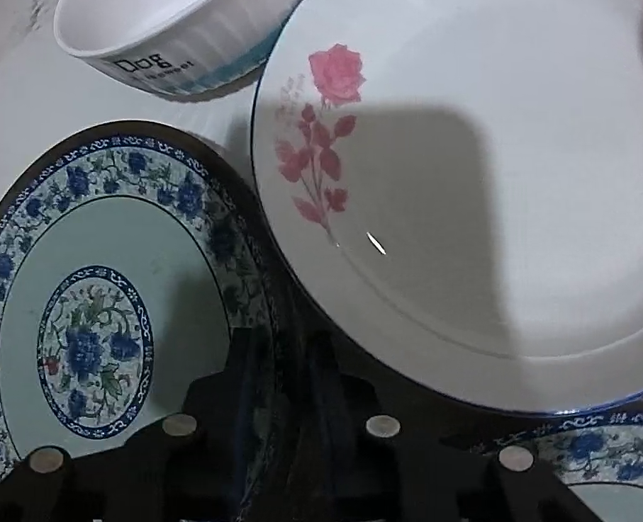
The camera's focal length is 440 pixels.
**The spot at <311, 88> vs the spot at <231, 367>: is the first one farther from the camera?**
yes

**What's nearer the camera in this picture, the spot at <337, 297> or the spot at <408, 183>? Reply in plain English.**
Looks like the spot at <337, 297>.

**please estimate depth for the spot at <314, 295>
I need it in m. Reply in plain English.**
It's 0.109 metres away.

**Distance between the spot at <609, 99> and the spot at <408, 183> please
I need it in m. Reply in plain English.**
Estimated: 0.082 metres.

